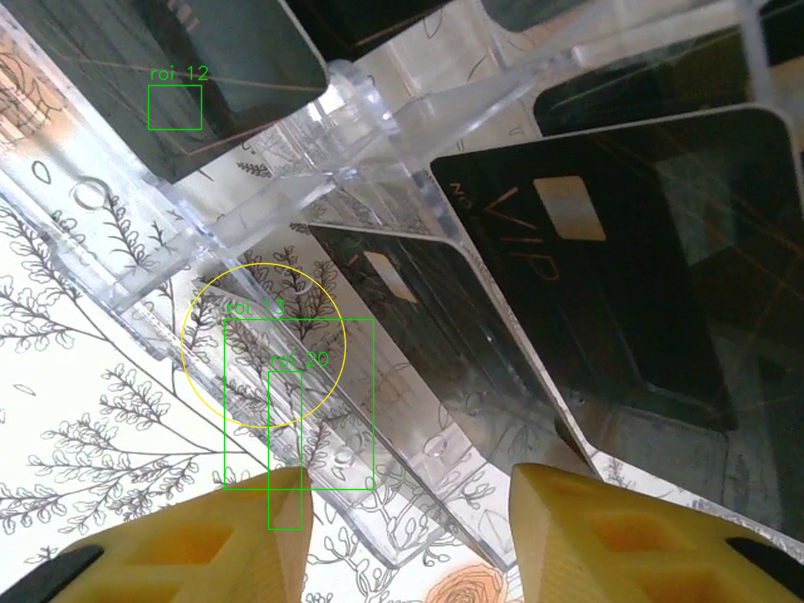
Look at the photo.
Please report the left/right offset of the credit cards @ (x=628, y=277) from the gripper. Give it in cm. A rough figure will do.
3 right
